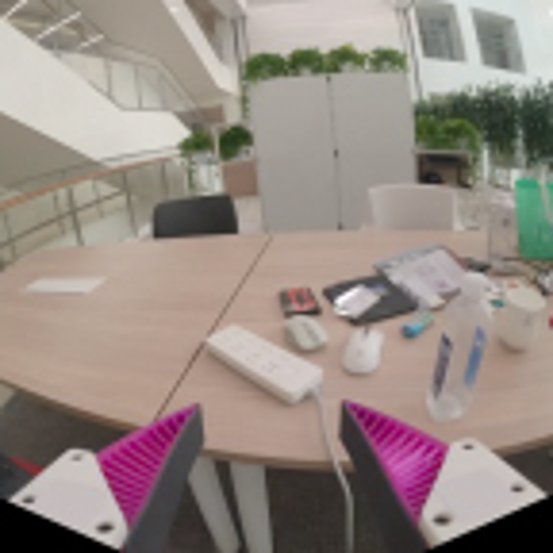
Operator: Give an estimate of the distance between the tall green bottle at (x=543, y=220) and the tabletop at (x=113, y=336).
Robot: about 127cm
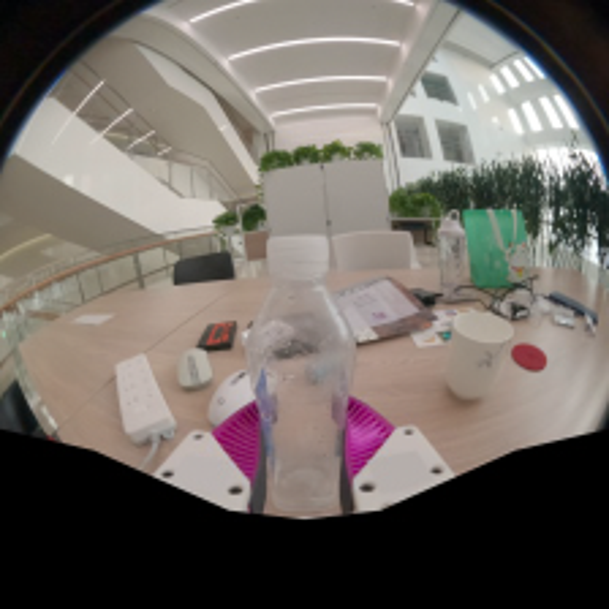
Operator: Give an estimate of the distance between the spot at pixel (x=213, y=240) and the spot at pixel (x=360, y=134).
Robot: about 578cm
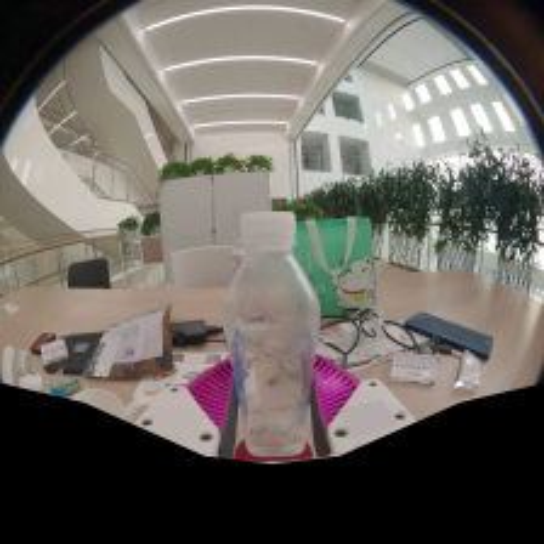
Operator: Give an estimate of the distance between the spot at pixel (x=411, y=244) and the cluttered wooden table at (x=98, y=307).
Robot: about 322cm
